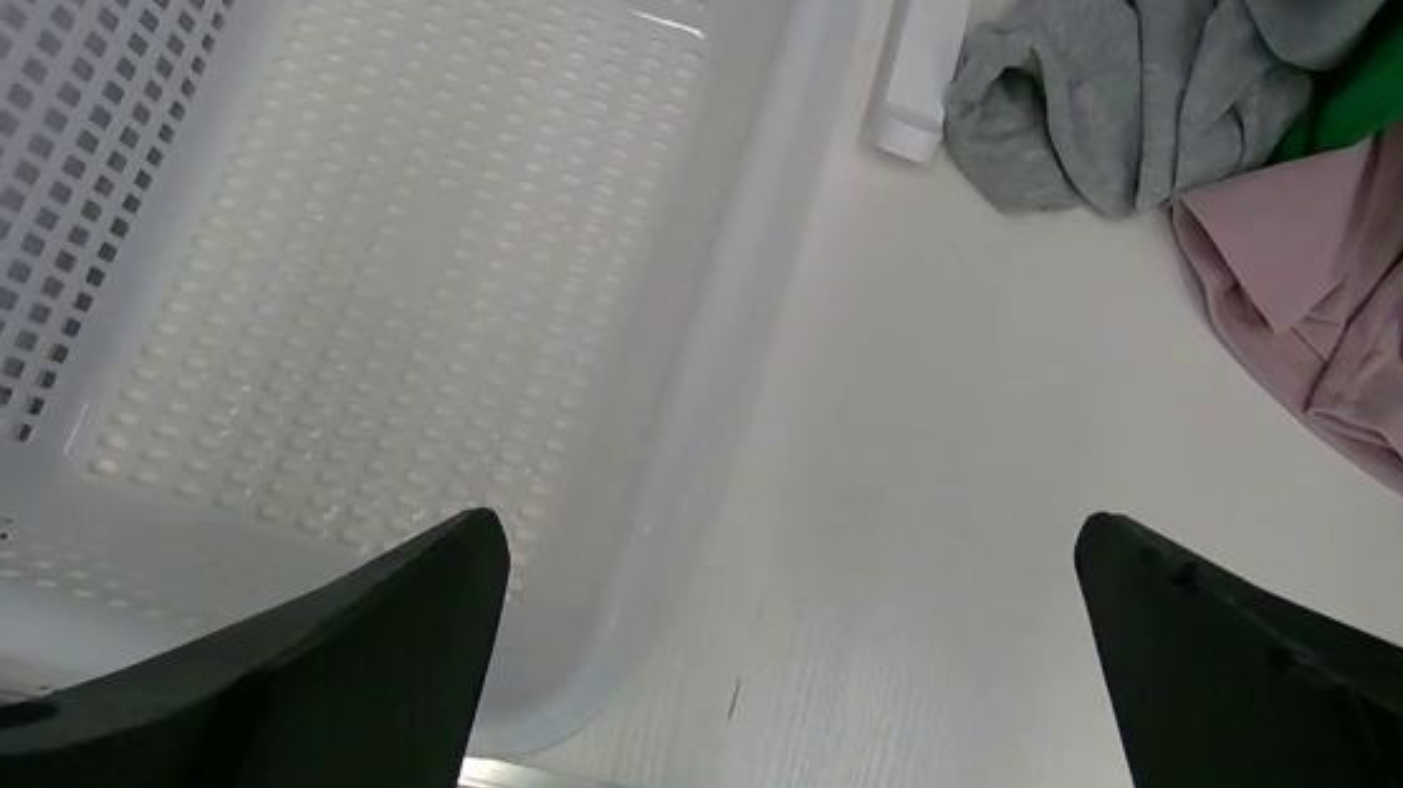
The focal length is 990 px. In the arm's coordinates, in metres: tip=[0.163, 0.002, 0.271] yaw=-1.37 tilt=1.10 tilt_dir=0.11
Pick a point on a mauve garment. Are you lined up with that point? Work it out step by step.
Mauve garment: pixel (1318, 253)
Going straight down, the gripper lands at: (694, 600)
Gap right in the picture ≈ 0.276 m
Gap up in the picture ≈ 0.158 m
Picture right, in the arm's axes = (cos(yaw), sin(yaw)) = (cos(-1.37), sin(-1.37)) = (0.199, -0.980)
Picture up, in the arm's axes = (-sin(yaw), cos(yaw)) = (0.980, 0.199)
Move = gap right * picture right + gap up * picture up = 0.276 * (0.199, -0.980) + 0.158 * (0.980, 0.199) = (0.210, -0.239) m
New position = tip + move = (0.163, 0.002) + (0.210, -0.239) = (0.373, -0.237) m
Length of the move = sqrt(0.210^2 + (-0.239)^2) = 0.318 m
Lined up (within 0.02 m)? 0.318 >= 0.02, so no
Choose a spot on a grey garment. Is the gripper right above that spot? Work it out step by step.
Grey garment: pixel (1143, 77)
Going straight down, the gripper lands at: (694, 600)
Gap right in the picture ≈ 0.197 m
Gap up in the picture ≈ 0.240 m
Picture right, in the arm's axes = (cos(yaw), sin(yaw)) = (cos(-1.37), sin(-1.37)) = (0.199, -0.980)
Picture up, in the arm's axes = (-sin(yaw), cos(yaw)) = (0.980, 0.199)
Move = gap right * picture right + gap up * picture up = 0.197 * (0.199, -0.980) + 0.240 * (0.980, 0.199) = (0.274, -0.145) m
New position = tip + move = (0.163, 0.002) + (0.274, -0.145) = (0.437, -0.143) m
Length of the move = sqrt(0.274^2 + (-0.145)^2) = 0.310 m
Lined up (within 0.02 m)? 0.310 >= 0.02, so no
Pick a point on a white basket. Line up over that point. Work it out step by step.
White basket: pixel (408, 150)
Going straight down, the gripper lands at: (694, 600)
Gap right in the picture ≈ -0.129 m
Gap up in the picture ≈ 0.189 m
Picture right, in the arm's axes = (cos(yaw), sin(yaw)) = (cos(-1.37), sin(-1.37)) = (0.199, -0.980)
Picture up, in the arm's axes = (-sin(yaw), cos(yaw)) = (0.980, 0.199)
Move = gap right * picture right + gap up * picture up = -0.129 * (0.199, -0.980) + 0.189 * (0.980, 0.199) = (0.160, 0.164) m
New position = tip + move = (0.163, 0.002) + (0.160, 0.164) = (0.323, 0.166) m
Length of the move = sqrt(0.160^2 + 0.164^2) = 0.229 m
Lined up before moving (within 0.02 m)? 0.229 >= 0.02, so no
